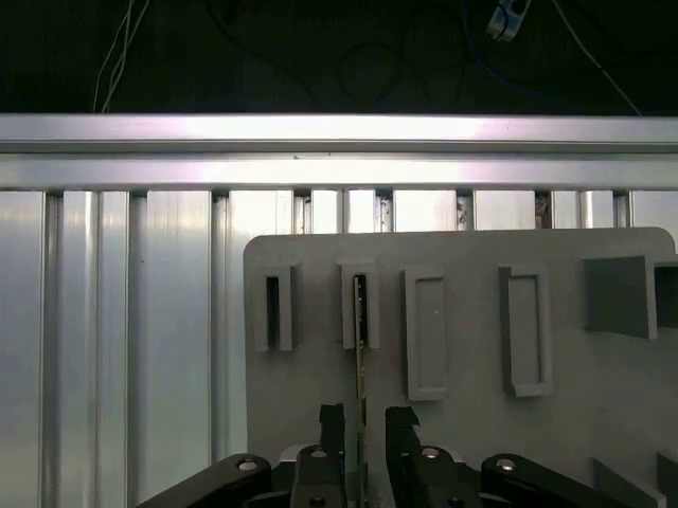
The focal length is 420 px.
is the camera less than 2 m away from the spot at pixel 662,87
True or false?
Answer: True.
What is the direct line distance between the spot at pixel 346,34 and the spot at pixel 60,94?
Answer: Roughly 0.736 m.
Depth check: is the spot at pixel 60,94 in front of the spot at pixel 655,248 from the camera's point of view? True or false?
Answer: False.
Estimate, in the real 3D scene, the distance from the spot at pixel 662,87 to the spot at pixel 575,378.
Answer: The distance is about 1.248 m.
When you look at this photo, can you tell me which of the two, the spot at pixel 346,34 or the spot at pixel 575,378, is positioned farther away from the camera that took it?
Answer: The spot at pixel 346,34.
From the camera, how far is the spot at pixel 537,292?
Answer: The camera is 0.188 m from the spot at pixel 537,292.
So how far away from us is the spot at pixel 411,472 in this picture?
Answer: The camera is 0.106 m from the spot at pixel 411,472.
